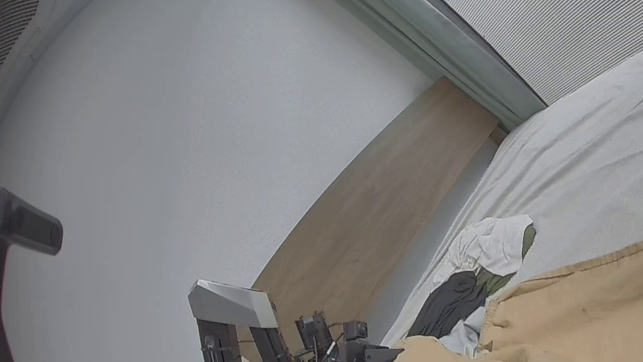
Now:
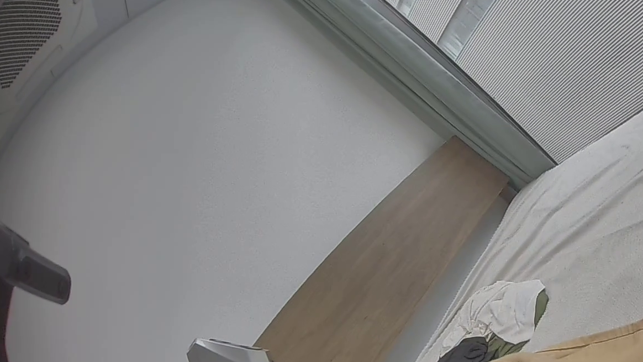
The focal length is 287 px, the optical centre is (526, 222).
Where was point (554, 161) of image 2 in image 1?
[545, 102]
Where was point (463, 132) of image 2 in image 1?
[452, 72]
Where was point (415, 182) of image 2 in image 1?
[403, 123]
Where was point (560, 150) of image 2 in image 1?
[552, 91]
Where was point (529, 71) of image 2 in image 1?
[521, 9]
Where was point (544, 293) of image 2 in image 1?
[532, 227]
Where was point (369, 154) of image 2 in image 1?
[356, 96]
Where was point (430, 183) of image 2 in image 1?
[419, 125]
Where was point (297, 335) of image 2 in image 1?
[290, 280]
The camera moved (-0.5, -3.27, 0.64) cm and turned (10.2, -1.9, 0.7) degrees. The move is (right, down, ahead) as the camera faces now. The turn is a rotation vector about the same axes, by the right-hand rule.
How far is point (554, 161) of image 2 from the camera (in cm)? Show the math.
In image 1: (545, 102)
Lens distortion: small
With the camera's turn undone = (545, 102) rotated by (-10.2, 1.9, -0.7) degrees = (552, 158)
Shift in y = 158 − 161 = -3 px, too small to triangulate
Estimated depth ≈ 147.5 cm
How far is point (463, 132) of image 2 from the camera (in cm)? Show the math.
In image 1: (452, 72)
Lens distortion: too large to triangulate
Estimated depth ≈ 141.8 cm
